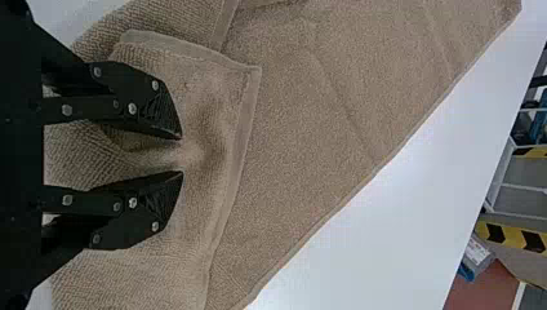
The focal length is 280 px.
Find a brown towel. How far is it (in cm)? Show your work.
Location: (363, 61)
Edges: (231, 27), (379, 170)
Size in the image = √((379 - 231)² + (170 - 27)²) = 206 px
True size ≈ 21.4 cm
Depth = focal length · true size / size in the image = 280 · 21.4 / 206 = 29.1 cm
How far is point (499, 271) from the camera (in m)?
2.107
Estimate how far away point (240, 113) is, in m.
0.234
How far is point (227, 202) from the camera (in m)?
0.230
